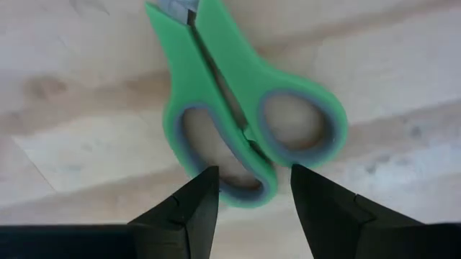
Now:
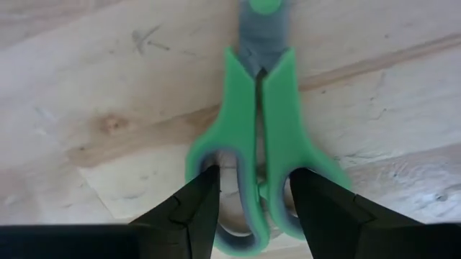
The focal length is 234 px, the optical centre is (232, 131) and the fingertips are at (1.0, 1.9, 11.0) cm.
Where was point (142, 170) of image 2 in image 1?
[85, 139]
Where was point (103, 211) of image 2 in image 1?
[43, 185]
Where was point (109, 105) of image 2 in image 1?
[44, 67]
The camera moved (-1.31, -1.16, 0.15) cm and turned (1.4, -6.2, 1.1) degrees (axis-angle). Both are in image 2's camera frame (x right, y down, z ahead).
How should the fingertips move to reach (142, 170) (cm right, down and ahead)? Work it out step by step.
In image 1: (85, 139)
Lens distortion: small
With the camera's turn undone = (85, 139) rotated by (-1.4, 6.2, -1.1) degrees = (118, 147)
Shift in x = 118 - 142 = -24 px
Pixels from centre = 118 - 232 = -114 px
Depth = (focal length * move right - pixels from centre * move ahead) / shift = (234 * (-1.31) - (-114) * 0.15) / (-24) = (-306.54 - (-17.1)) / (-24) = -289.44 / (-24) = 12.1 cm
Right of the camera = (x - centre x) * depth / focal length = (142 - 232) * 12.1 / 234 = -4.7 cm
Down from the camera = (y - centre y) * depth / focal length = (170 - 131) * 12.1 / 234 = 2.0 cm
Offset = (right, down, depth) - fingertips = (-4.7, 2.0, 12.1) - (1.0, 1.9, 11.0) = (-5.7, 0.1, 1.1) cm
Between the fingers? no
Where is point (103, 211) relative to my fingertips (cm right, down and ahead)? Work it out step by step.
In image 1: (43, 185)
Lens distortion: small
With the camera's turn undone = (43, 185) rotated by (-1.4, 6.2, -1.1) degrees = (82, 190)
Shift in x = 82 - 103 = -21 px
Pixels from centre = 82 - 232 = -150 px
Depth = (focal length * move right - pixels from centre * move ahead) / shift = (234 * (-1.31) - (-150) * 0.15) / (-21) = (-306.54 - (-22.5)) / (-21) = -284.04 / (-21) = 13.5 cm
Right of the camera = (x - centre x) * depth / focal length = (103 - 232) * 13.5 / 234 = -7.4 cm
Down from the camera = (y - centre y) * depth / focal length = (211 - 131) * 13.5 / 234 = 4.6 cm
Offset = (right, down, depth) - fingertips = (-7.4, 4.6, 13.5) - (1.0, 1.9, 11.0) = (-8.4, 2.7, 2.5) cm
Between the fingers? no
